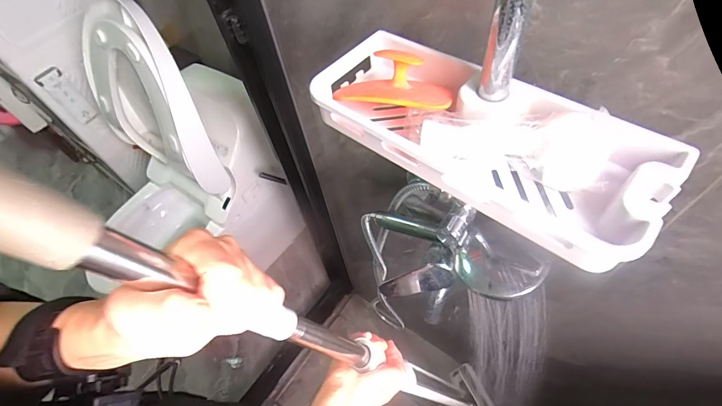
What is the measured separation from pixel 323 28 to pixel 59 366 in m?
0.42

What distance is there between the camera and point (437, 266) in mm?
437

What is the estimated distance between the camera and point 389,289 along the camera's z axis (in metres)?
0.48

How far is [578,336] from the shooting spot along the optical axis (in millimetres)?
617

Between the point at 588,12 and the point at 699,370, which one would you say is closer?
the point at 588,12

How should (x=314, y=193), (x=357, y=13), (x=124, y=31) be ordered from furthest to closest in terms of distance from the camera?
(x=314, y=193) → (x=124, y=31) → (x=357, y=13)

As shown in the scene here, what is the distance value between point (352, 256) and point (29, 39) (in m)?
1.09

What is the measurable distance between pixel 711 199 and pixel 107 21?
1052 millimetres

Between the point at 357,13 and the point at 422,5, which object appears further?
the point at 357,13

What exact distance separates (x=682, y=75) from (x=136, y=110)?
1.18 meters

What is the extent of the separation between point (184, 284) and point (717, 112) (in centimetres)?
38.7

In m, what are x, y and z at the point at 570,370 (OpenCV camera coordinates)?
(0.409, 0.326, 0.722)

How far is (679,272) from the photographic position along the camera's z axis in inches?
15.90

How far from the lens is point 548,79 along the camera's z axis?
33.4cm

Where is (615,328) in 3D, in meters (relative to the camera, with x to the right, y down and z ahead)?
(0.373, 0.184, 0.542)

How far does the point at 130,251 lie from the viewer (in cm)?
18.3

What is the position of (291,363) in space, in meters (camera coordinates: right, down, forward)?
(-0.221, 0.508, 1.167)

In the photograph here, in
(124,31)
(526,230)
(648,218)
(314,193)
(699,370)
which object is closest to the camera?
(648,218)

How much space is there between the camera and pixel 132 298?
0.624 ft

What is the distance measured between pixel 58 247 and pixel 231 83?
39.76 inches

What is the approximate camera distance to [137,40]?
2.644ft

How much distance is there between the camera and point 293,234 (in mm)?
1459

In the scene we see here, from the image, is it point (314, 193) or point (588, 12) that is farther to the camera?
point (314, 193)
